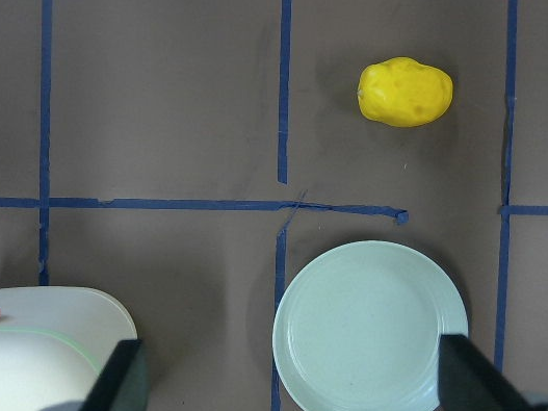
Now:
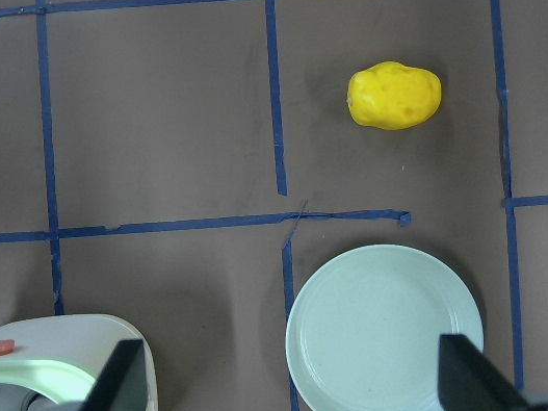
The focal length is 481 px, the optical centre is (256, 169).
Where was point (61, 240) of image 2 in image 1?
[51, 209]
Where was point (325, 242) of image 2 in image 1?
[321, 234]
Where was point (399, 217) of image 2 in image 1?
[397, 215]
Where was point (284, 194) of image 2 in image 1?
[284, 182]
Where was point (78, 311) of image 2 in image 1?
[63, 283]
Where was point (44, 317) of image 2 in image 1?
[29, 287]
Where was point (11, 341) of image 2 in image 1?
out of view
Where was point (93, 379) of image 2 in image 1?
[81, 355]
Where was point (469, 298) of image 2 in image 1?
[458, 300]
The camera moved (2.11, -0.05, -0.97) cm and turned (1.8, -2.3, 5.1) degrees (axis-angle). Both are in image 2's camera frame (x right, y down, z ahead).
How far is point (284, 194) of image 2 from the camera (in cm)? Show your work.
Match in image 1: (284, 182)
Lens distortion: small
Corrected for the turn = (284, 182) rotated by (-1.8, 2.3, -5.1) degrees = (305, 194)
Parallax in x = 305 - 284 = 21 px
Pixels from centre = 305 - 256 = 49 px
Depth = (focal length * move right - pixels from centre * move ahead) / parallax = (481 * 2.11 - 49 * (-0.97)) / 21 = (1014.91 - (-47.53)) / 21 = 1062.44 / 21 = 50.6 cm
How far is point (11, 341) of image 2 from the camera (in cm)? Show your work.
Match in image 1: out of view, so can't triangulate
Depth by eye ≈ 38.1 cm
